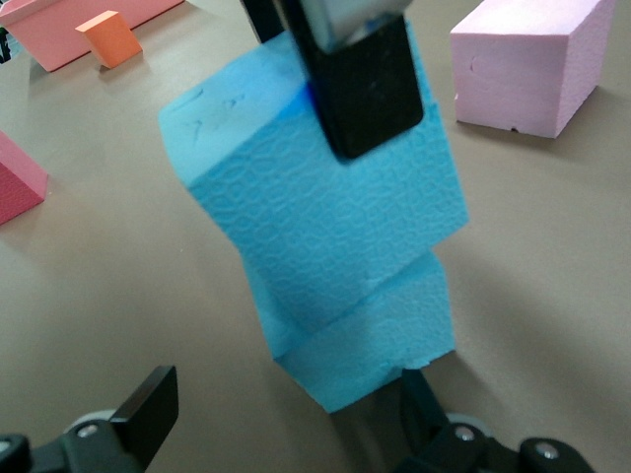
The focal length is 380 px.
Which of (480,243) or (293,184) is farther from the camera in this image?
(480,243)

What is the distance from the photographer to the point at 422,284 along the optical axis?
0.123 m

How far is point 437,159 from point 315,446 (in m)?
0.123

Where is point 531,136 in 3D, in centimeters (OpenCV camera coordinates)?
(13.0, -6.2, 22.9)

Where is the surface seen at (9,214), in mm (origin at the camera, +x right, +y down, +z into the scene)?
(-301, -23, 369)

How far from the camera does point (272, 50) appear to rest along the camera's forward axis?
0.337 ft

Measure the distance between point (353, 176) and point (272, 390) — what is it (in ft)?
0.403

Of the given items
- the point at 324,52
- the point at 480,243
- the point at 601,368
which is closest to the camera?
the point at 324,52

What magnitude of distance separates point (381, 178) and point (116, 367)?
0.639ft

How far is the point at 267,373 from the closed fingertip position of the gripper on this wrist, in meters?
0.022

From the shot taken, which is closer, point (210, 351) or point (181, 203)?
point (210, 351)

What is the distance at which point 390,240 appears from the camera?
107 mm

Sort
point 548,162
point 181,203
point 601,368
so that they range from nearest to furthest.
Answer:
point 601,368
point 548,162
point 181,203

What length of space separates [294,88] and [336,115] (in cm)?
1.2

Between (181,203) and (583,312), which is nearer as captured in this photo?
(583,312)

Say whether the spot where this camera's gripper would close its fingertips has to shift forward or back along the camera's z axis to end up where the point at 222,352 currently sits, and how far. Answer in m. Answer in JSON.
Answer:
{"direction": "forward", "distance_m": 0.033}

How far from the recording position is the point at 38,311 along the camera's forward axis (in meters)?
0.265

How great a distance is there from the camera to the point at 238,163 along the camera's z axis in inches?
3.16

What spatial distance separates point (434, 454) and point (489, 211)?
0.469 ft

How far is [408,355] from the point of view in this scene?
15.0 centimetres

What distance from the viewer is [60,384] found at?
0.216 m

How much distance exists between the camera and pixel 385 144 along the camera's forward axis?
0.290 feet

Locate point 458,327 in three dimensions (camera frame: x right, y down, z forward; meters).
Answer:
(0.062, 0.039, 0.167)

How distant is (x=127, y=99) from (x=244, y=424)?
0.472 m

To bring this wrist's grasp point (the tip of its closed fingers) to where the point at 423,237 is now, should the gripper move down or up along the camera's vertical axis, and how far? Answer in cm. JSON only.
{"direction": "up", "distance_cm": 6.0}

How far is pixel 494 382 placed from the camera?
148 mm

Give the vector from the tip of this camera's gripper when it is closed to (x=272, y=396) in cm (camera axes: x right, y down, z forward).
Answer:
(-1.0, 1.2, 0.9)
